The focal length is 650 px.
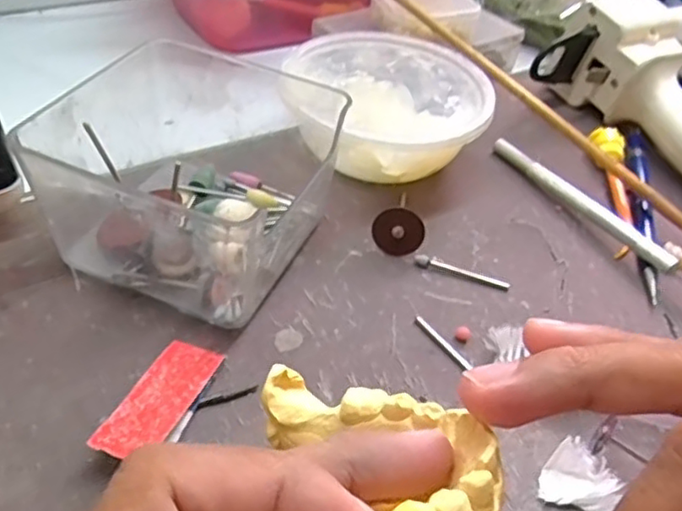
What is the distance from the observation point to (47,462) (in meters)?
0.206

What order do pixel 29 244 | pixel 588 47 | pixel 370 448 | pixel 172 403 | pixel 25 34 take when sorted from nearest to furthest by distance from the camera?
pixel 370 448, pixel 172 403, pixel 29 244, pixel 588 47, pixel 25 34

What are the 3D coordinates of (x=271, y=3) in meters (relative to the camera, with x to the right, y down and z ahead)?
(-0.044, -0.158, 0.409)

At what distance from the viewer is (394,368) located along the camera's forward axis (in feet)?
0.806

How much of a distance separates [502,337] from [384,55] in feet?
0.576

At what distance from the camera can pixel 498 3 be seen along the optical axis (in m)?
0.458

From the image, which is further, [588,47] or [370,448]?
[588,47]

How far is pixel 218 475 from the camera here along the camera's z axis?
0.358ft

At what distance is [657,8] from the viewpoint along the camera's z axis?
1.287ft

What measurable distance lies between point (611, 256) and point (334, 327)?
0.142m

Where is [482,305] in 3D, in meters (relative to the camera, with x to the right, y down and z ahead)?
(0.060, 0.021, 0.275)

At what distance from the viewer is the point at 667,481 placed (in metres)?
0.118

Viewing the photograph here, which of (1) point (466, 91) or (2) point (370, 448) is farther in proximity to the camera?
(1) point (466, 91)

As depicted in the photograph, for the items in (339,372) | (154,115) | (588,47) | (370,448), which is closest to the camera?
(370,448)

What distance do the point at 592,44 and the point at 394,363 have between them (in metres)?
0.248

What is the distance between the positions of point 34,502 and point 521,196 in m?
0.254

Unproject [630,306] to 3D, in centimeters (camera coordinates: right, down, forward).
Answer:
(12.5, 2.2, 28.2)

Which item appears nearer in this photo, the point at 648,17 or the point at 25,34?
the point at 648,17

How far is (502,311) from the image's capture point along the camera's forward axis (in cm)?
27.4

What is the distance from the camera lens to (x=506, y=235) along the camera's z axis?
306 mm

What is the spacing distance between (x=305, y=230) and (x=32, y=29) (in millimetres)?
269

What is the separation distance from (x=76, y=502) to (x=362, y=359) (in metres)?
0.107

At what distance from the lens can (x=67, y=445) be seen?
0.210m
